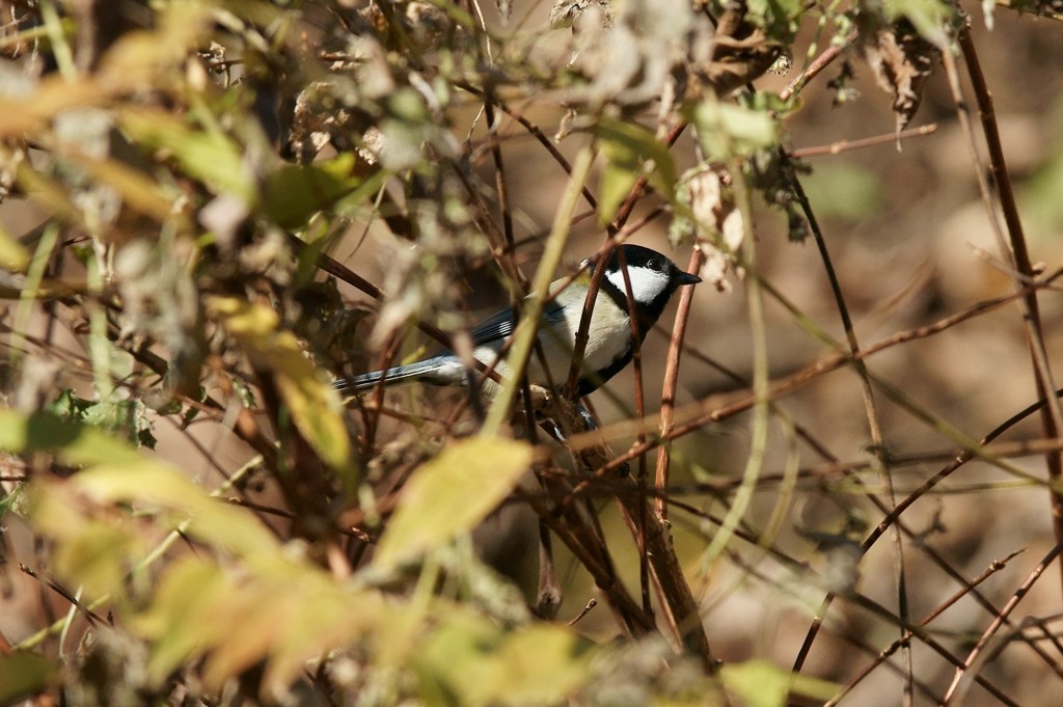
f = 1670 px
1. Guess how far the green leaf at (291, 378) is from the lens.
(1) 102 centimeters (2) 51 centimeters
(2)
2. How much does the green leaf at (291, 378) measure along its longest side?
(1) 7 centimeters (2) 12 centimeters
(1)
3. Depth-wise, which is further back, the blurred foreground leaf at (452, 495) or the brown twig at (673, 384)?
(1) the brown twig (2) the blurred foreground leaf
(1)
